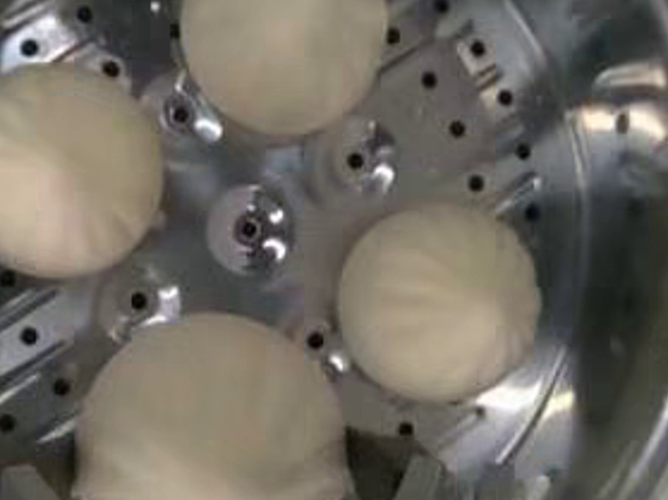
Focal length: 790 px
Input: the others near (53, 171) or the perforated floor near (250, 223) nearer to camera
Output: the others
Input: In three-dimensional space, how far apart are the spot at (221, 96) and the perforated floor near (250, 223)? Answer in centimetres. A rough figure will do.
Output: Somewhere around 5cm.
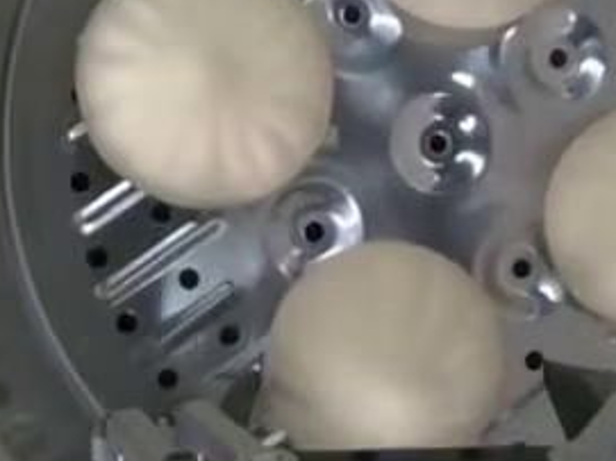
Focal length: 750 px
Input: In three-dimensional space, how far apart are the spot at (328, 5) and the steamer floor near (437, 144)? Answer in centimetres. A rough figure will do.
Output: Somewhere around 6cm.
